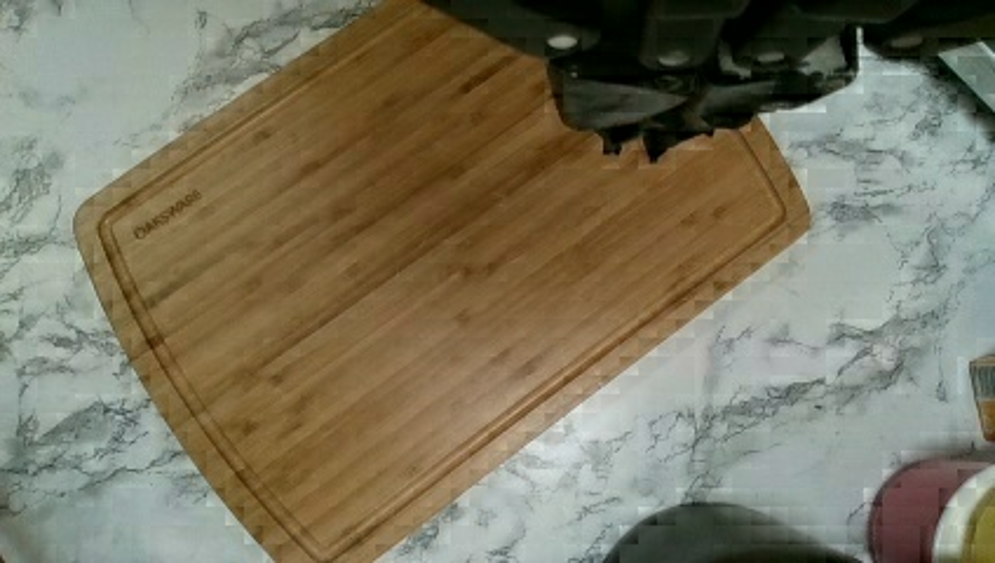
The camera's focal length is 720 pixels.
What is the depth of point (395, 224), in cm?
46.8
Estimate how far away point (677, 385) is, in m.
0.472
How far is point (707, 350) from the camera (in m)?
0.476
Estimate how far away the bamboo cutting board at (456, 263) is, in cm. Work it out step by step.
Actual span ~ 29.2 cm
Endpoints: (301, 57), (566, 410)
Span in the image = sqrt((566 - 301)**2 + (410 - 57)**2) = 441 px
Distance = focal length * actual span / span in the image = 720 * 29.2 / 441 = 47.7 cm
